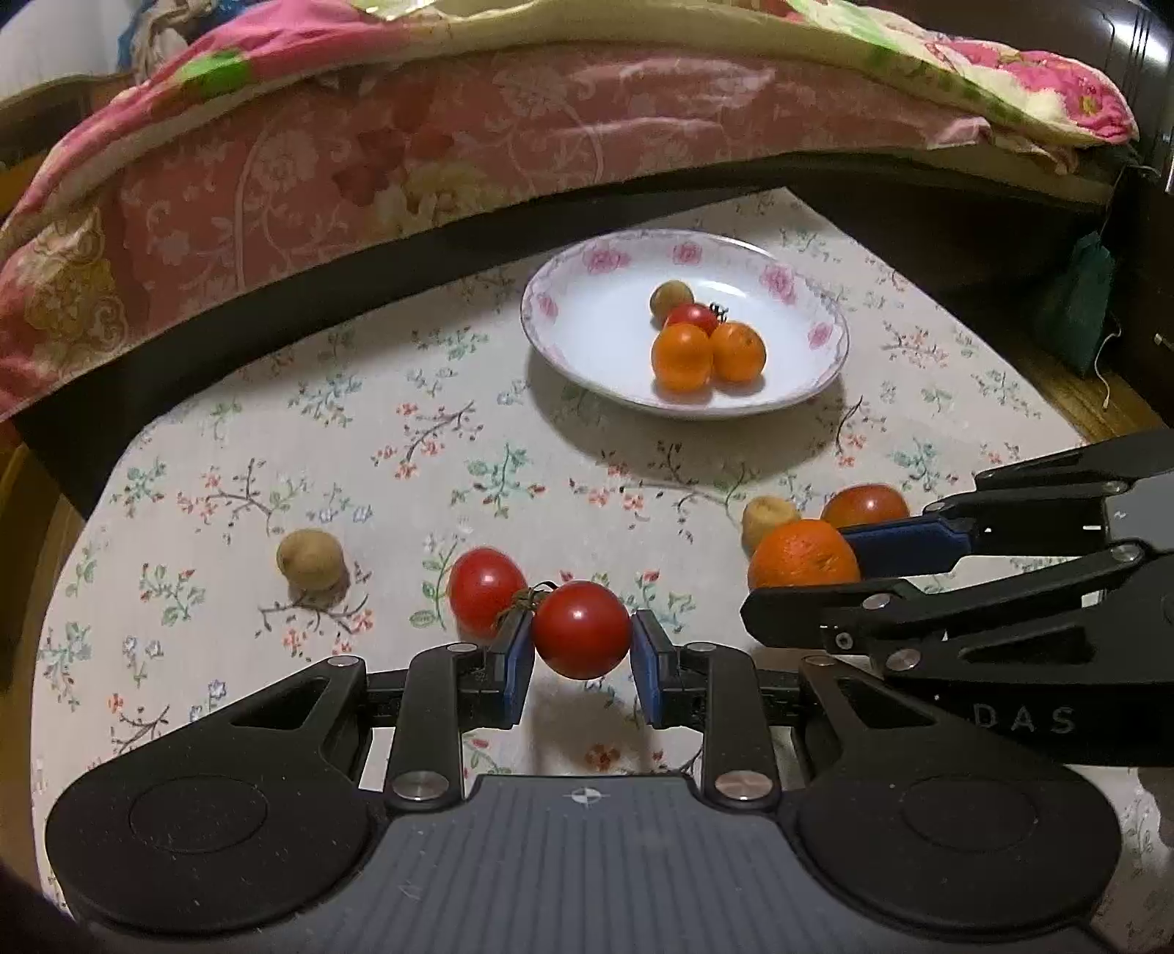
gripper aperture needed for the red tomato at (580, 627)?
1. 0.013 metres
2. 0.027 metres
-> 2. 0.027 metres
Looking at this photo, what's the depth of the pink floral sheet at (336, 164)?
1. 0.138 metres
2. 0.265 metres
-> 2. 0.265 metres
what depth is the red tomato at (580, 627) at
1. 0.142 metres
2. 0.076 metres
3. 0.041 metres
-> 1. 0.142 metres
